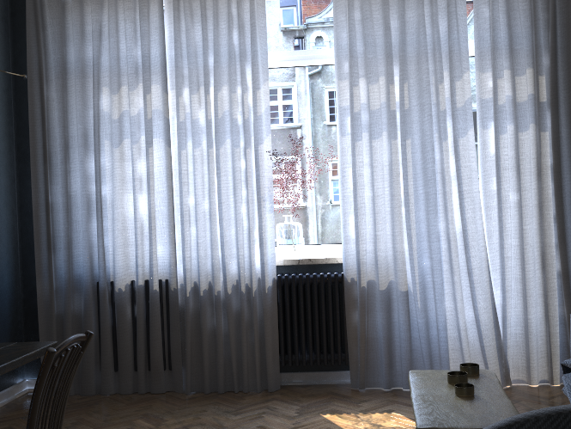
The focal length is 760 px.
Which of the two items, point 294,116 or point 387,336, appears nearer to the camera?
point 387,336

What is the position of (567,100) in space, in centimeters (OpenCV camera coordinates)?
(177, -72, 469)

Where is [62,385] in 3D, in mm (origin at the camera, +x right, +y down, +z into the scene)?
(-706, 541, 2455)

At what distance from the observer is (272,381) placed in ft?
16.1

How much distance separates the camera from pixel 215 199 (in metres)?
4.93

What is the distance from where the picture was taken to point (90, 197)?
5097 mm

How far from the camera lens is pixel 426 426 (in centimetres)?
218

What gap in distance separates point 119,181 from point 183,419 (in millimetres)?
1599

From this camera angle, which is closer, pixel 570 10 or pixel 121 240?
pixel 570 10

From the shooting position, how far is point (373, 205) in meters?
4.81

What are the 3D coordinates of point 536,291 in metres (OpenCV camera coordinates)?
(1.57, 0.48, 4.72)

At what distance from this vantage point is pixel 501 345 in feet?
15.5

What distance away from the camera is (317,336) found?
16.2ft

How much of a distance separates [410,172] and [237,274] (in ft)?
4.24

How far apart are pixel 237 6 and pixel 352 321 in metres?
2.15

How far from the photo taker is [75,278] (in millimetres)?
5123

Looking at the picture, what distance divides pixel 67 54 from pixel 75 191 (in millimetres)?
909

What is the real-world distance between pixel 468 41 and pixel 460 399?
327cm

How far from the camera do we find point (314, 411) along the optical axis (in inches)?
174

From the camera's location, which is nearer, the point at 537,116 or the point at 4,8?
the point at 537,116

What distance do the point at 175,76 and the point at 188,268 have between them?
1240 millimetres
